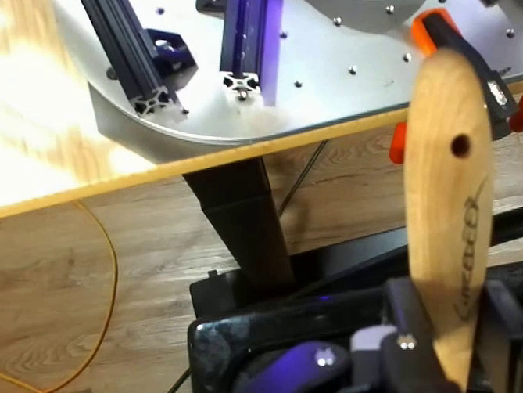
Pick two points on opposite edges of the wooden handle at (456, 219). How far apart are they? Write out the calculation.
Physical size ≈ 2.2 cm
Edge pixels: (406, 219), (492, 219)
Apparent size = 492 - 406 = 86 px
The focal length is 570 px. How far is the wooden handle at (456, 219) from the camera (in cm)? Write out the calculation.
Distance = focal length · physical size / apparent size = 570 · 2.2 / 86 = 14.6 cm
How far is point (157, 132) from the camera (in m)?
0.395
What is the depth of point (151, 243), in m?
1.304
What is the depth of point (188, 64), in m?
0.395
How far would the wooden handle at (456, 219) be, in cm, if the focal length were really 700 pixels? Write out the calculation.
Distance = focal length · physical size / apparent size = 700 · 2.2 / 86 = 17.9 cm
